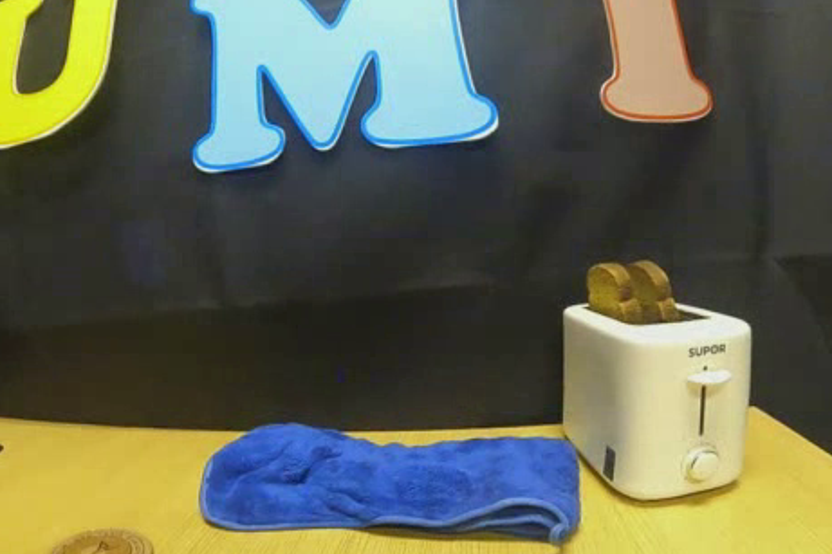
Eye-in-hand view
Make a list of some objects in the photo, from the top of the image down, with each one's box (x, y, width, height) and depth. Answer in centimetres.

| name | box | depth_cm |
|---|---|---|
| white toaster | [563, 303, 188, 197] | 40.1 |
| blue towel | [200, 424, 379, 119] | 50.3 |

